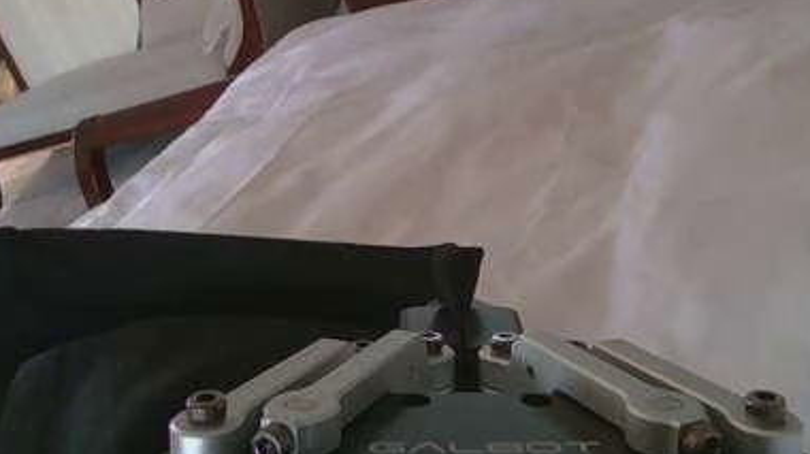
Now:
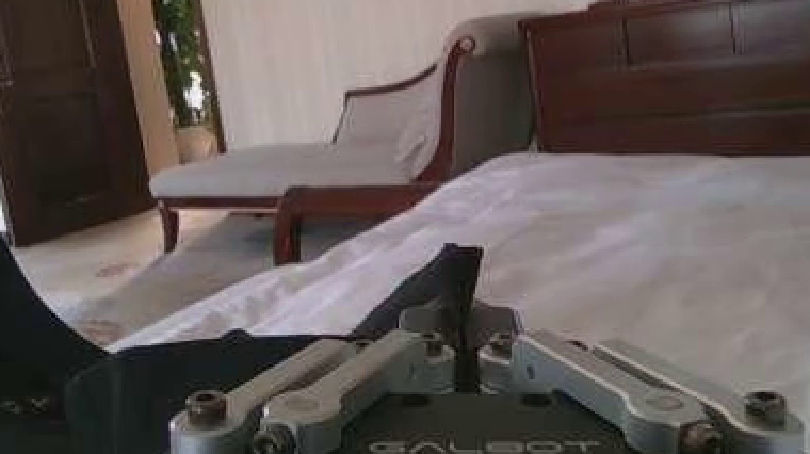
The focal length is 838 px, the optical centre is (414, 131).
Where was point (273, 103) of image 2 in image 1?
[62, 23]
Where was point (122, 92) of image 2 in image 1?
out of view
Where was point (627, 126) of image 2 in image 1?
out of view
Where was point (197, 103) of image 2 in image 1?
out of view
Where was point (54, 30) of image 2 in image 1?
out of view
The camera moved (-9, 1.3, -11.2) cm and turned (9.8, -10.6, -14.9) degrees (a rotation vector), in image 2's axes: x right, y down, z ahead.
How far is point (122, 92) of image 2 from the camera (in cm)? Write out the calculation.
Match in image 1: out of view, so can't triangulate
Depth ≈ 517.1 cm
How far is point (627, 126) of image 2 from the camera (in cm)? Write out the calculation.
Match in image 1: out of view, so can't triangulate
Depth ≈ 296.7 cm
